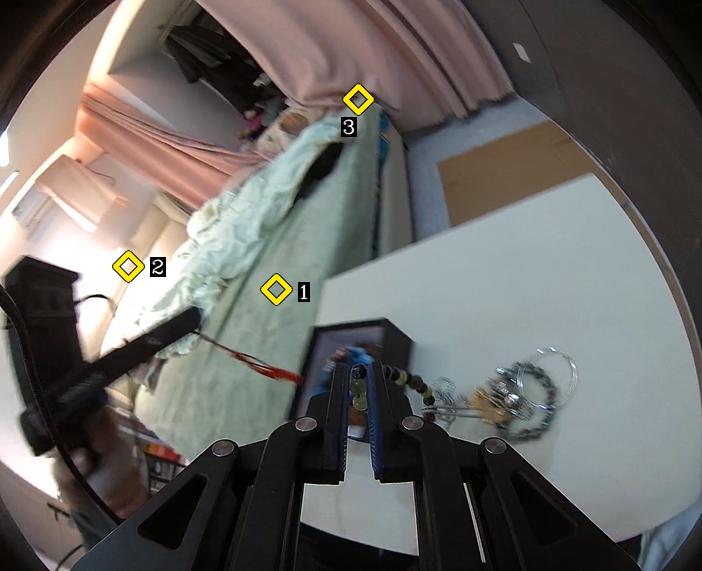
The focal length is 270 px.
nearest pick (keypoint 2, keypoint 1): keypoint 1
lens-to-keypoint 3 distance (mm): 1210
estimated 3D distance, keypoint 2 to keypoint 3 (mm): 2108
